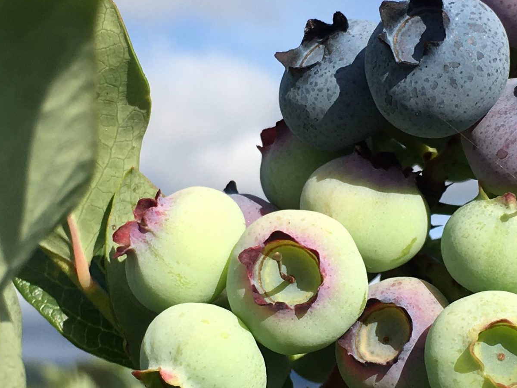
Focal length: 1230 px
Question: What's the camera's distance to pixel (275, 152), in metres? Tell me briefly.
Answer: The depth of pixel (275, 152) is 0.121 m.

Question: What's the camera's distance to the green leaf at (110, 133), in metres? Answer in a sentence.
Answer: The distance between the camera and the green leaf at (110, 133) comes out to 0.119 m.

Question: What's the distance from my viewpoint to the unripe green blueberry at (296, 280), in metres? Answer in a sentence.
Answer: Measured from the camera, the unripe green blueberry at (296, 280) is 0.108 m away.

